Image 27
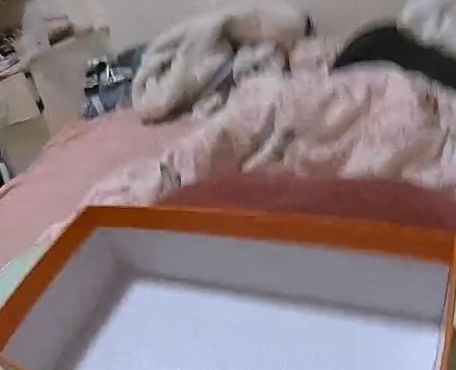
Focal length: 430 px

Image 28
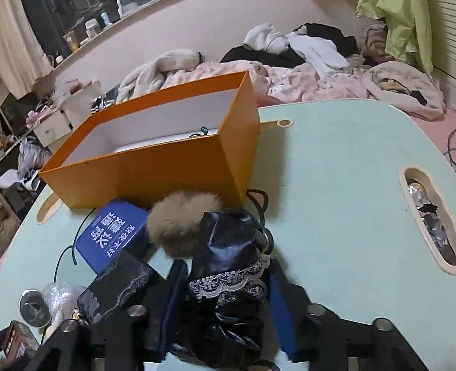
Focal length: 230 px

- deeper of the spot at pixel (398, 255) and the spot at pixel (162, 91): the spot at pixel (162, 91)
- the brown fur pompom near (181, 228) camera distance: 14.6 cm
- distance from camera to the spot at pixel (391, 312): 9.2 cm
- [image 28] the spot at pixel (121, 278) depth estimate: 12.6 cm
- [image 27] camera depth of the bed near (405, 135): 50.1 cm
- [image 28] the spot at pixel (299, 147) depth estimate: 22.1 cm
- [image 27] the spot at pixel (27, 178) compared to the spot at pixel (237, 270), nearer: the spot at pixel (237, 270)
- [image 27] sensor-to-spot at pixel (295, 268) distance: 23.8 cm
